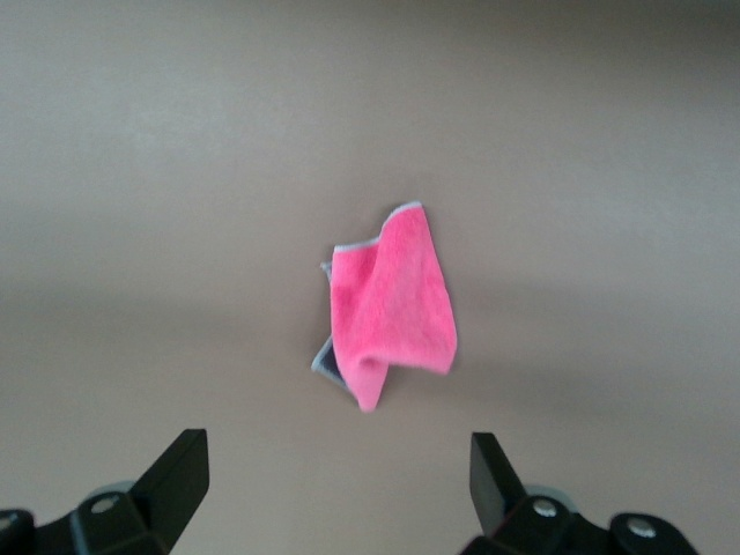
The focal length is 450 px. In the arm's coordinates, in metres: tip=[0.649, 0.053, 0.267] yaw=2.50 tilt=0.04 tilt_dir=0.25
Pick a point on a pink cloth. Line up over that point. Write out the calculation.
Pink cloth: at (391, 311)
Spot straight below the gripper: (364, 310)
Gap right in the image: about 0.023 m
Gap up in the image: about 0.000 m
Image right, in the arm's axes = (cos(yaw), sin(yaw)) = (cos(2.50), sin(2.50)) = (-0.801, 0.598)
Image up, in the arm's axes = (-sin(yaw), cos(yaw)) = (-0.598, -0.801)
Move = gap right * image right + gap up * image up = 0.023 * (-0.801, 0.598) + 0.000 * (-0.598, -0.801) = (-0.018, 0.014) m
Target = tip + move = (0.649, 0.053) + (-0.018, 0.014) = (0.631, 0.067) m
Length of the move = sqrt((-0.018)^2 + 0.014^2) = 0.023 m
Lined up before moving (within 0.02 m)? 0.023 >= 0.02, so no
